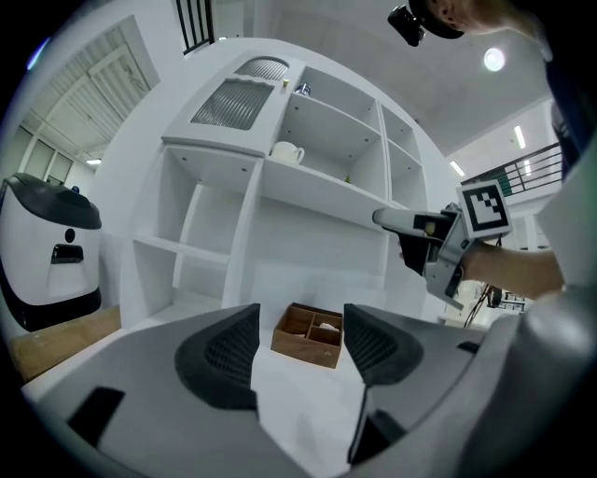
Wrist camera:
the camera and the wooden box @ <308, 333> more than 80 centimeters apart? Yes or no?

no

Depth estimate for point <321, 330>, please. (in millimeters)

372

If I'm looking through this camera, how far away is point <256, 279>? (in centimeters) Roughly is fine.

55

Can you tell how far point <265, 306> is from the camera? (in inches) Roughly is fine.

19

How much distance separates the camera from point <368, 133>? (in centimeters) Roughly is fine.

46

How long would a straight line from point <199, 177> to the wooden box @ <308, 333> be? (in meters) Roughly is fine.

0.61

